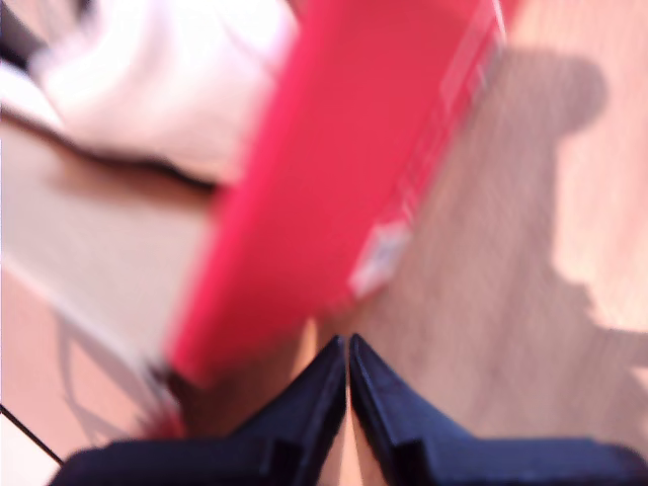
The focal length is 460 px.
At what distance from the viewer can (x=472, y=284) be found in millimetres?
170

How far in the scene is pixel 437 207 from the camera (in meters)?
0.173

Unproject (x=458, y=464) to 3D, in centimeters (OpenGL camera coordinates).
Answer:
(1.4, -2.5, -5.4)

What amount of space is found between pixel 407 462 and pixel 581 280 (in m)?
0.118

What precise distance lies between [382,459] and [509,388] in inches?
3.99

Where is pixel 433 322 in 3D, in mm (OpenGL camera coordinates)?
(38, -27, -177)

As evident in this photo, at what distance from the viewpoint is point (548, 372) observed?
0.162 meters

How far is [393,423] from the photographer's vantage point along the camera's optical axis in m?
0.083

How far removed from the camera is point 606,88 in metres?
0.147

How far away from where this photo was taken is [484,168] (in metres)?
0.165

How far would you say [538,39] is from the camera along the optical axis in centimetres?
15.4

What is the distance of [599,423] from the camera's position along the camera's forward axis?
0.157 m

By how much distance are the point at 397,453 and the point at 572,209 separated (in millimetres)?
118

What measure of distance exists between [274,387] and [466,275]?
100mm

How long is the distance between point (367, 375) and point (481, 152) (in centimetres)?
9.9

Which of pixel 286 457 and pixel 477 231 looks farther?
pixel 477 231

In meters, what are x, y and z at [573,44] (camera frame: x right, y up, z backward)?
(0.078, 0.068, -0.150)

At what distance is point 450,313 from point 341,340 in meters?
0.062

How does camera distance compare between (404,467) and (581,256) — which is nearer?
(404,467)

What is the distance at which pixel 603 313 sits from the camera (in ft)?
0.504

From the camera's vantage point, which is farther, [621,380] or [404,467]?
[621,380]
